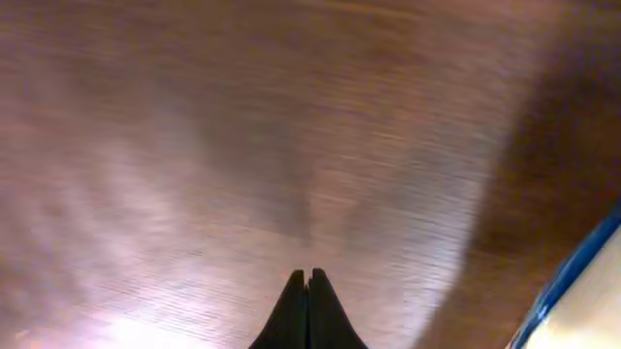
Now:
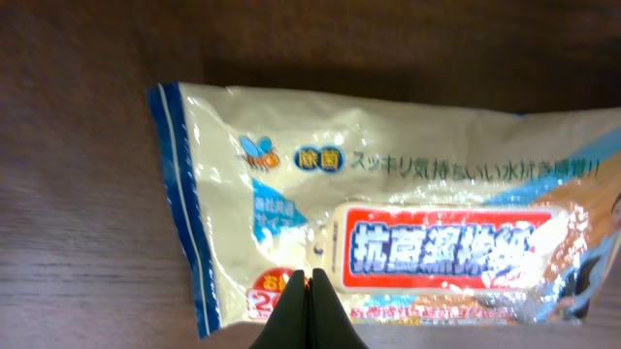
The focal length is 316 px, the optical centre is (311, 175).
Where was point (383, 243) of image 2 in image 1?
out of view
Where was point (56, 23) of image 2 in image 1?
[166, 83]
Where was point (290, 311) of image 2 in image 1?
on the gripper
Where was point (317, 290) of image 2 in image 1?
on the gripper
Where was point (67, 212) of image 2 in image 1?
[164, 288]
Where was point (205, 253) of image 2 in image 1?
out of view
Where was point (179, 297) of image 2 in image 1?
out of view
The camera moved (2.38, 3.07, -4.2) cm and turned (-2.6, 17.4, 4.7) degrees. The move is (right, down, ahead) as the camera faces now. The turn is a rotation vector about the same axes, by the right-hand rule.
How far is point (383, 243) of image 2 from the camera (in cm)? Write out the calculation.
Match in image 1: out of view, so can't triangulate
Depth by eye ~ 13.9 cm
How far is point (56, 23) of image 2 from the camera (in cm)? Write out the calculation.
Match in image 1: (166, 83)
Lens distortion: small
Without the rotation = (166, 83) rotated by (2.6, -17.4, -4.7) degrees = (12, 64)
Shift in x = 12 - 56 = -44 px
Pixels from centre = 12 - 311 = -299 px
Depth = (focal length * move right - pixels from centre * move ahead) / shift = (316 * 2.38 - (-299) * (-4.2)) / (-44) = (752.08 - 1255.8) / (-44) = -503.72 / (-44) = 11.4 cm
